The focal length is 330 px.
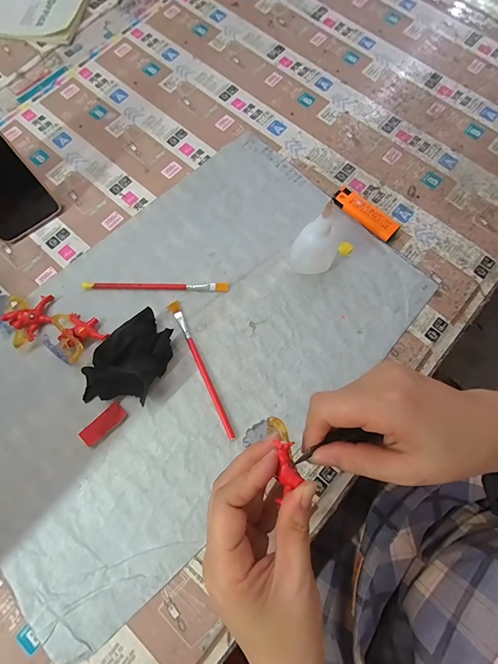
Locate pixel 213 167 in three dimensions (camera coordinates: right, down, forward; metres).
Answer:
(-0.043, -0.200, 0.403)

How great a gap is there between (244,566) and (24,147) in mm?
508

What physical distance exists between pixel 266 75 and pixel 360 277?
310mm

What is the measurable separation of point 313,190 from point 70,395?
34.8cm

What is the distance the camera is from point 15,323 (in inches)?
13.26

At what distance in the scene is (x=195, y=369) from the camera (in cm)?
33.5

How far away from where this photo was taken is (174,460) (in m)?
0.309

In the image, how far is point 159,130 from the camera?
42.1 centimetres

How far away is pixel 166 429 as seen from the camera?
1.039 feet

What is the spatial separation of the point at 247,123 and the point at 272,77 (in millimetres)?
85

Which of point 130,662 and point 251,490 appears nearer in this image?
point 251,490

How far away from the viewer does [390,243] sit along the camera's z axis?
0.374 metres

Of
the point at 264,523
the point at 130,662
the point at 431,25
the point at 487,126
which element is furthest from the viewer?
the point at 431,25

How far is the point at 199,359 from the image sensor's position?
0.333 metres

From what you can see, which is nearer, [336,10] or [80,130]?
[80,130]

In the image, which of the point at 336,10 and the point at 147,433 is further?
the point at 336,10

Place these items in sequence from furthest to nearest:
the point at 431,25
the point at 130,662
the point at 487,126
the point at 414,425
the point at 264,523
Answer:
the point at 431,25, the point at 487,126, the point at 130,662, the point at 264,523, the point at 414,425

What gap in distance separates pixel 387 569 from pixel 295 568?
0.198m

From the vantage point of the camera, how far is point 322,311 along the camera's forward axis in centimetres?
35.1

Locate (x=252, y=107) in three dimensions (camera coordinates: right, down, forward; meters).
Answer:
(0.004, -0.289, 0.428)

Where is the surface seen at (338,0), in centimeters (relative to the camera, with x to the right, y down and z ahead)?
(12.8, -47.3, 47.4)

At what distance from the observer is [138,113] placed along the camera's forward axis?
428 millimetres

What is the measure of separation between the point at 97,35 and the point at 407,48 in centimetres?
42.6
